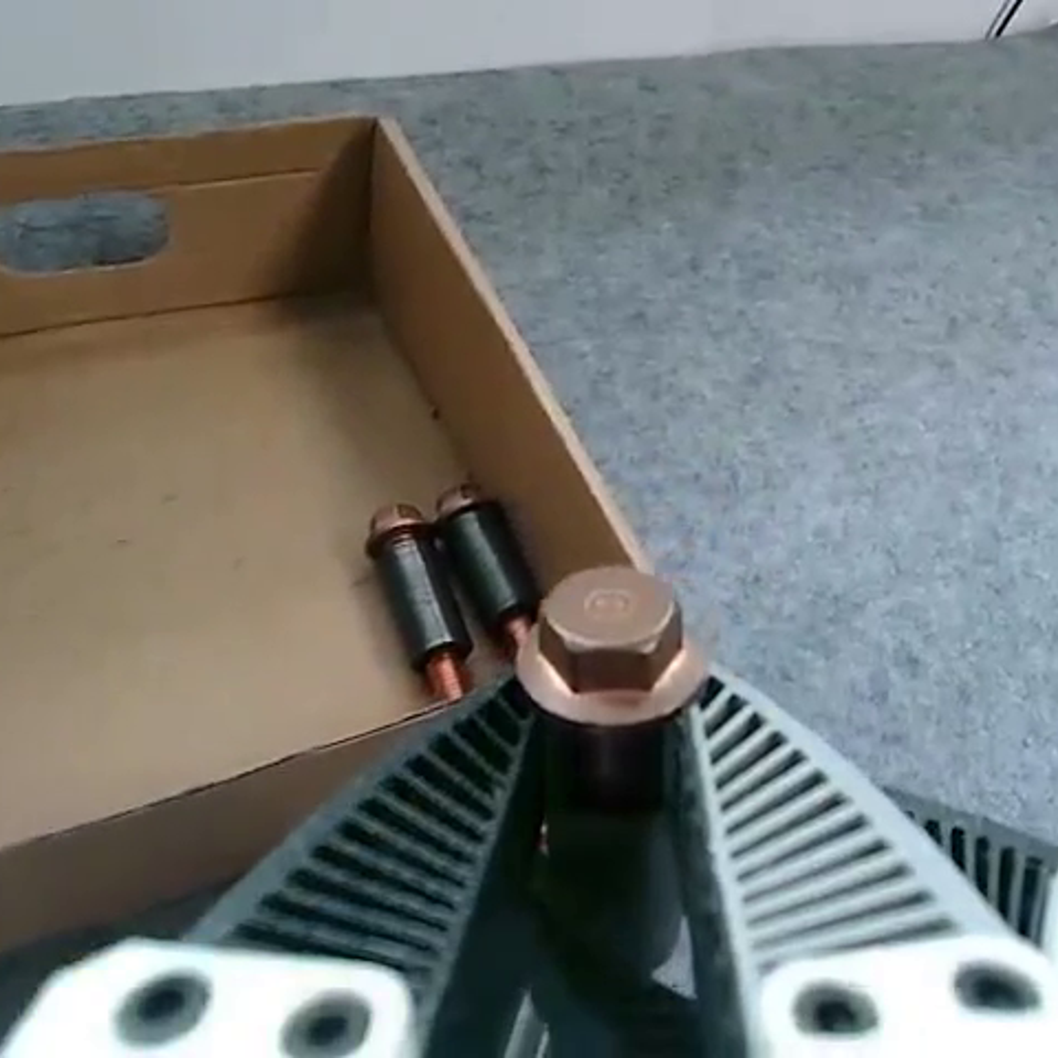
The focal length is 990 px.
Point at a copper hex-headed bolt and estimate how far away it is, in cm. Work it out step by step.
Pixel: (404, 552)
Endpoints: (393, 613), (451, 591)
Span in the image = √((451 - 393)² + (613 - 591)²) = 62 px
True span ≈ 1.6 cm
Distance from the camera = focal length × true span / span in the image = 990 × 1.6 / 62 = 25.5 cm
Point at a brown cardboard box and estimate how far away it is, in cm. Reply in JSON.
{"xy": [175, 435], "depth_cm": 29.7}
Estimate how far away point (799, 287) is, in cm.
41.8
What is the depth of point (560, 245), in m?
0.393
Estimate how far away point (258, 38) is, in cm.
39.1
